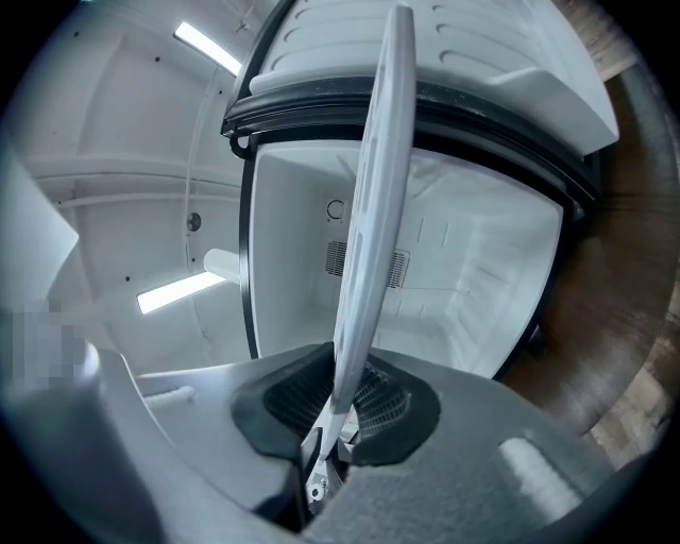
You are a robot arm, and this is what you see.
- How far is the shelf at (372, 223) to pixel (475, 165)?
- The distance is about 16.1 cm.
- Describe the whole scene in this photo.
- A gripper with dark, ridged finger pads holds a thin, light-coloured panel in front of an open white compartment with a dark rim, which looks like the inside of a small fridge. The compartment is empty apart from vents and moulded ridges on its walls. A pale ceiling with bright strip lights is on the left, and a brown surface is on the right.
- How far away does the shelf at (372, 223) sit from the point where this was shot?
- Around 5.8 cm.
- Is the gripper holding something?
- Yes, it is.
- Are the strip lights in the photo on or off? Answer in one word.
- On
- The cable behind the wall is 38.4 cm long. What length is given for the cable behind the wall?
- The cable behind the wall is given as 38.4 cm long.
